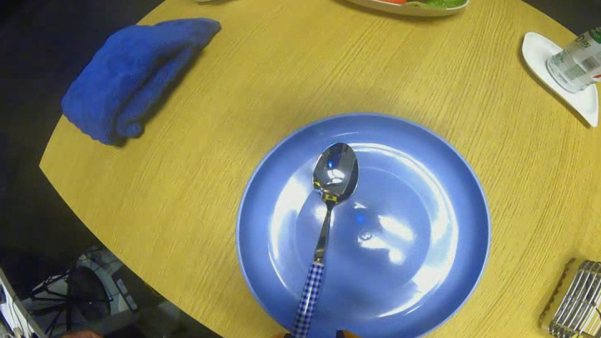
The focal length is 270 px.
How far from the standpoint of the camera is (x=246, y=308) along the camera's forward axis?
0.21 metres

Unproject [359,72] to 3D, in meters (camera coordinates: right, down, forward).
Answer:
(0.056, -0.116, 0.259)

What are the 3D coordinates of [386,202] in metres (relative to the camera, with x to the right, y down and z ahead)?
(0.070, 0.030, 0.213)

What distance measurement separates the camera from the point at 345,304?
19.3 cm

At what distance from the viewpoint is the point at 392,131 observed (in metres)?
0.22

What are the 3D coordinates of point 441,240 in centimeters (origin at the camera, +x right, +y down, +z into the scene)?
(11.6, 6.2, 19.6)

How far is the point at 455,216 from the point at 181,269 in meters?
0.26

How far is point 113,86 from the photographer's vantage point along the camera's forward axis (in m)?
0.22

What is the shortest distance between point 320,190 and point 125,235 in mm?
233

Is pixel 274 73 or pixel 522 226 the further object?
pixel 274 73

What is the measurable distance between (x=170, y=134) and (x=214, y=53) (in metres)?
0.13

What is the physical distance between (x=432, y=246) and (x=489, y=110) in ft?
0.56

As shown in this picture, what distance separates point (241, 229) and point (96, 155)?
28.6 centimetres

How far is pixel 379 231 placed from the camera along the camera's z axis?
0.21m

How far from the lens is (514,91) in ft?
0.74

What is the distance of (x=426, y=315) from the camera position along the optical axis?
171mm

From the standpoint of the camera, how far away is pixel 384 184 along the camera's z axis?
217mm

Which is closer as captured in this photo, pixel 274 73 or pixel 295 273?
pixel 295 273

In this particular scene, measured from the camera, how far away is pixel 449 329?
0.582 ft

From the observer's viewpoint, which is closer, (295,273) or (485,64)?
(295,273)

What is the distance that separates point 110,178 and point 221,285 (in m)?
0.22
